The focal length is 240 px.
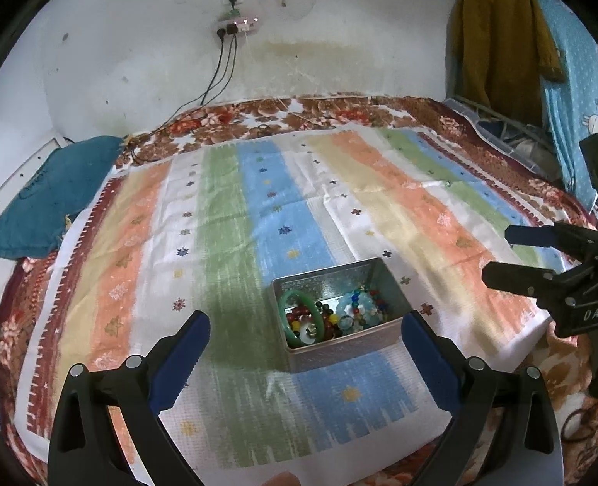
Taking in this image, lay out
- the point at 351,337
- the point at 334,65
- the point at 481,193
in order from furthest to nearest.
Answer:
1. the point at 334,65
2. the point at 481,193
3. the point at 351,337

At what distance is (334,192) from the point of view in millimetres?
496

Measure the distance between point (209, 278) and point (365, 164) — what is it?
0.488 meters

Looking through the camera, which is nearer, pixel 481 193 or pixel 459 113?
pixel 481 193

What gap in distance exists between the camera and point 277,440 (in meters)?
0.179

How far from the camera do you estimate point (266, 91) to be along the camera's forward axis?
884mm

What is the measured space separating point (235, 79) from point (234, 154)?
46.4 centimetres

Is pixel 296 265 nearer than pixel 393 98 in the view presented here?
Yes

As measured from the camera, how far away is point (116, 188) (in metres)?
0.581

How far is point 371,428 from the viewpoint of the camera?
18.2cm

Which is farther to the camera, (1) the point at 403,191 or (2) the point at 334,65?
(2) the point at 334,65

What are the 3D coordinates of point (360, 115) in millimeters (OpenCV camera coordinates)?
(253, -535, 869)

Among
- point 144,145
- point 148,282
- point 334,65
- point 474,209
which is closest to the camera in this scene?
point 148,282

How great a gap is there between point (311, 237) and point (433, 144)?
74.1 centimetres

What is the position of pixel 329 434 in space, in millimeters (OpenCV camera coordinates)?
(30, 194, 182)

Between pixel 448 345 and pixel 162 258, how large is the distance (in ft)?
1.395

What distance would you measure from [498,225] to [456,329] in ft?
1.157

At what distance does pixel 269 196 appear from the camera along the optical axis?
1.646ft

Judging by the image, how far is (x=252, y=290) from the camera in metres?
0.331

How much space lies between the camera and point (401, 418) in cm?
18.4

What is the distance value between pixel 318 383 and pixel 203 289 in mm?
207

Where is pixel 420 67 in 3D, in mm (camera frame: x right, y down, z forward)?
(651, -960, 902)

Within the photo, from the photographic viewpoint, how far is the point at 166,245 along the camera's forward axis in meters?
0.396
